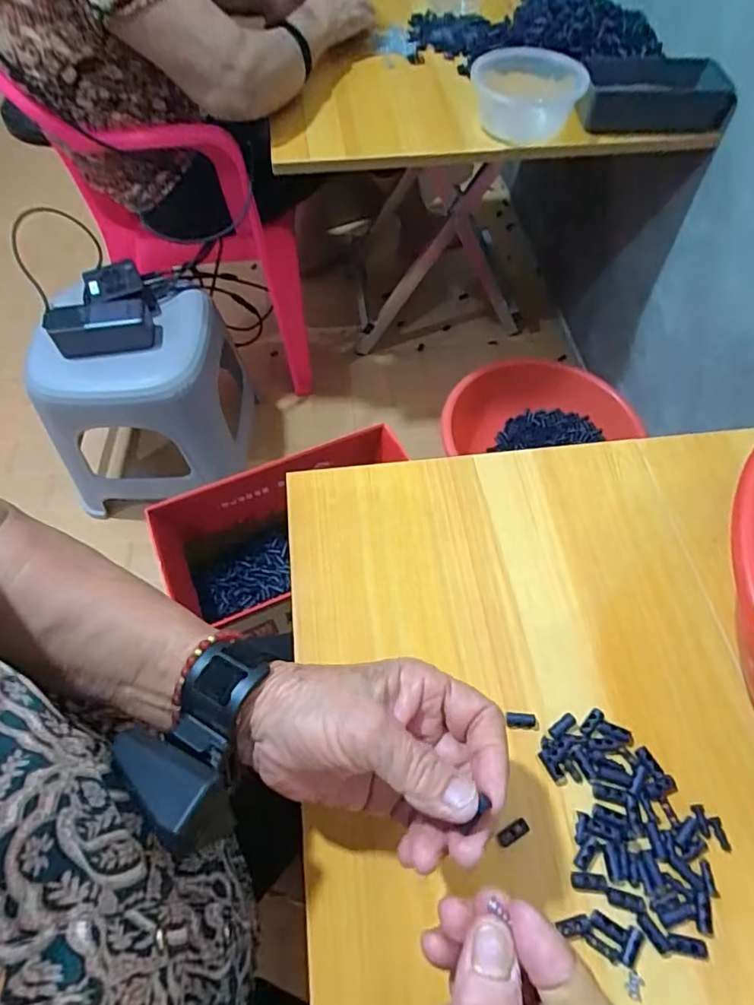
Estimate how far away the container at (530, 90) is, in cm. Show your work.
Edges: (471, 83), (590, 83)
Actual size ≈ 16.2 cm
Apparent size = 590 - 471 = 119 px
Focal length ≈ 560 px
Distance = focal length · actual size / apparent size = 560 · 16.2 / 119 = 76.2 cm
